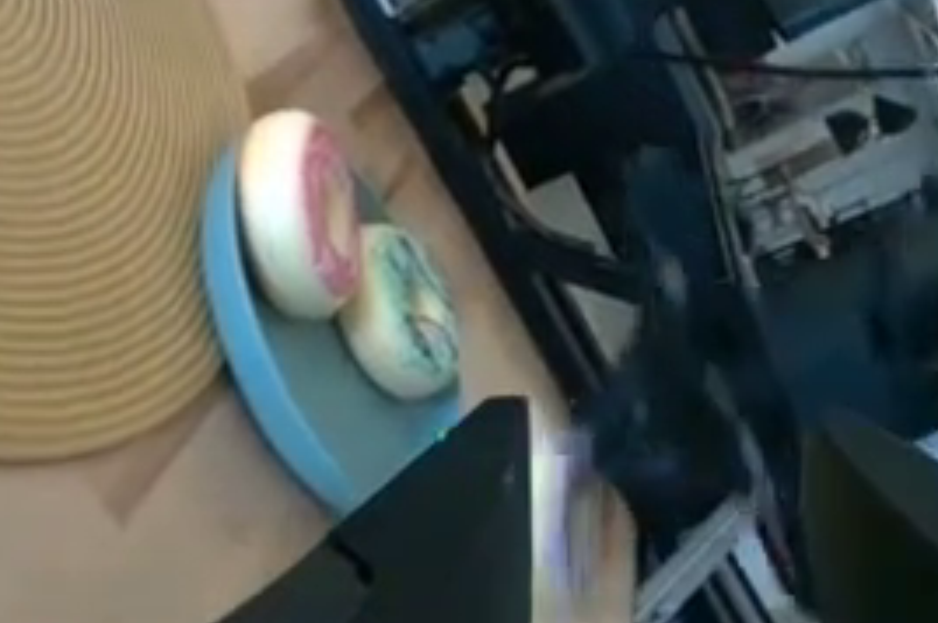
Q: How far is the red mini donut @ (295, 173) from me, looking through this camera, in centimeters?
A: 39.5 cm
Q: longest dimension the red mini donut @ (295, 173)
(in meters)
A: 0.073 m
